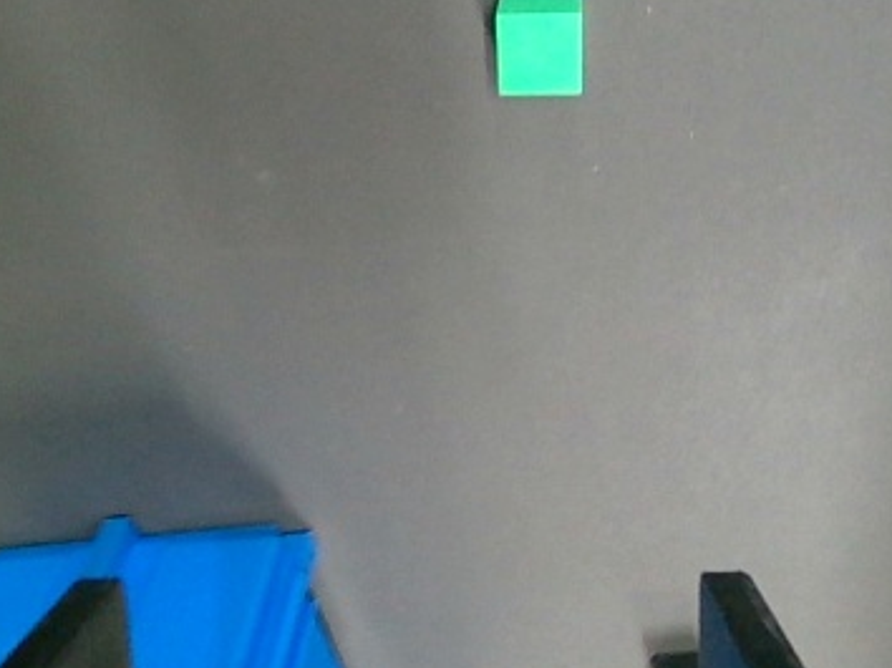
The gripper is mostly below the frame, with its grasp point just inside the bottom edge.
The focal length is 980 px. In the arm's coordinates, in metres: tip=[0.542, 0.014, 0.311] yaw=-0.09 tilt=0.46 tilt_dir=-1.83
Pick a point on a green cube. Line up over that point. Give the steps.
Green cube: pixel (535, 21)
Spot straight below the gripper: (505, 66)
Offset right in the picture ≈ 0.012 m
Offset up in the picture ≈ 0.019 m
Picture right, in the arm's axes = (cos(yaw), sin(yaw)) = (cos(-0.09), sin(-0.09)) = (0.996, -0.090)
Picture up, in the arm's axes = (-sin(yaw), cos(yaw)) = (0.090, 0.996)
Move = offset right * picture right + offset up * picture up = 0.012 * (0.996, -0.090) + 0.019 * (0.090, 0.996) = (0.014, 0.018) m
Goal = tip + move = (0.542, 0.014) + (0.014, 0.018) = (0.556, 0.032) m
Length of the move = sqrt(0.014^2 + 0.018^2) = 0.023 m
Lined up to begin with (within 0.02 m)? 0.023 >= 0.02, so no
